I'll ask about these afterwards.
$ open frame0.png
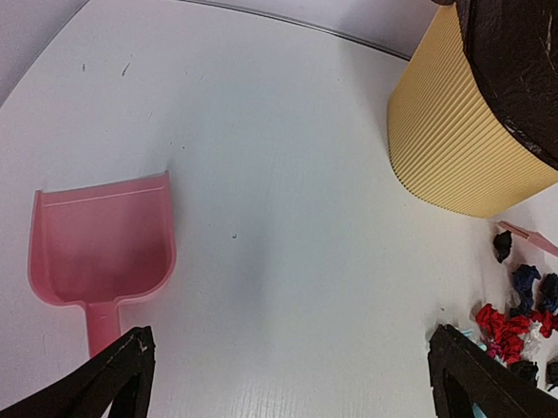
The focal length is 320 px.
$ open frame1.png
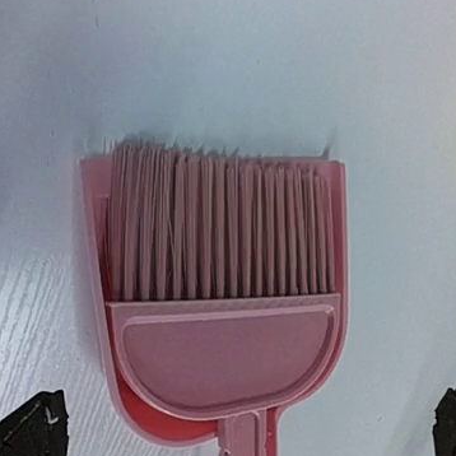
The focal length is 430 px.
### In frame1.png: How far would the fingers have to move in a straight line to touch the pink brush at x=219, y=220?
About 4.0 inches straight-line.

